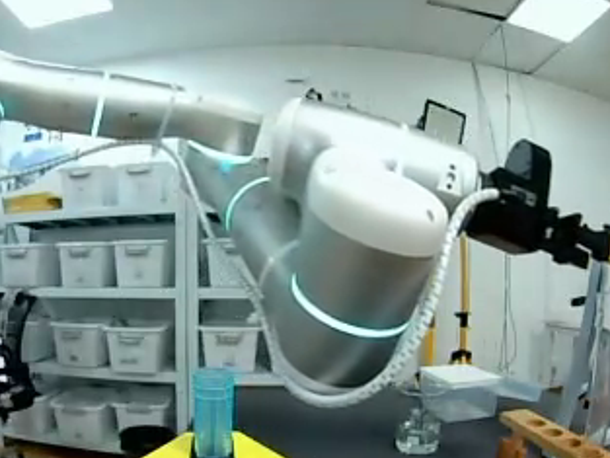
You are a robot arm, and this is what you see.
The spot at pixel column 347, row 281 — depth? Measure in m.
Along the camera's viewing axis, the spot at pixel column 347, row 281 is 0.28 meters out.
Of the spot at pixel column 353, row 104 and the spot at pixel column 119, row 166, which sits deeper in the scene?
Measured from the camera, the farther of the spot at pixel column 353, row 104 and the spot at pixel column 119, row 166 is the spot at pixel column 353, row 104.
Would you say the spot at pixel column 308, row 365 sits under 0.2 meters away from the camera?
no
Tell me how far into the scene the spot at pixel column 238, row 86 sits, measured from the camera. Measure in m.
From where the picture was taken, the spot at pixel column 238, row 86 is about 2.62 meters away.
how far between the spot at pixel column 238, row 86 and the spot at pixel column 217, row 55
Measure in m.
A straight line from the spot at pixel column 238, row 86 to the spot at pixel column 217, row 55 would be 0.30 meters long.
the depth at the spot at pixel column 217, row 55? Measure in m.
In this image, the depth of the spot at pixel column 217, row 55 is roughly 2.65 meters.
